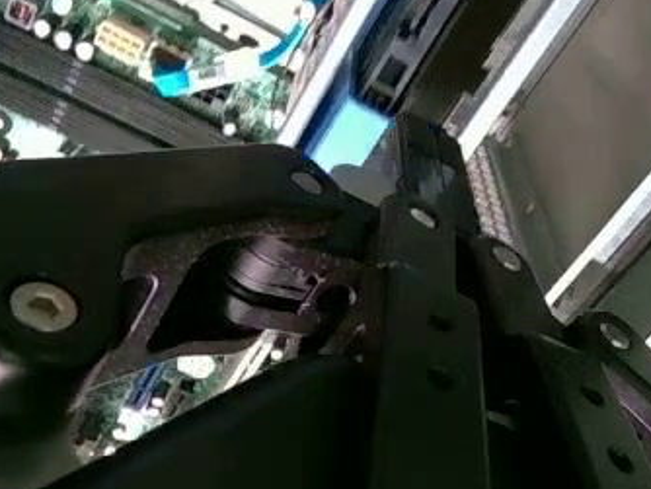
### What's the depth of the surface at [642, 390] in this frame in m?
about 0.111 meters

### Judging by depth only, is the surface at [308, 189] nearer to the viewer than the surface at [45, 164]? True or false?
false

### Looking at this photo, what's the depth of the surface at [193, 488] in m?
about 0.069 meters

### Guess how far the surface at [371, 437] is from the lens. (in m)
about 0.073 meters

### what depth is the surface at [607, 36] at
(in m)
about 0.287 meters

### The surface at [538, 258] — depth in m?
about 0.256 meters

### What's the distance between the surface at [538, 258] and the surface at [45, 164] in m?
about 0.195 meters

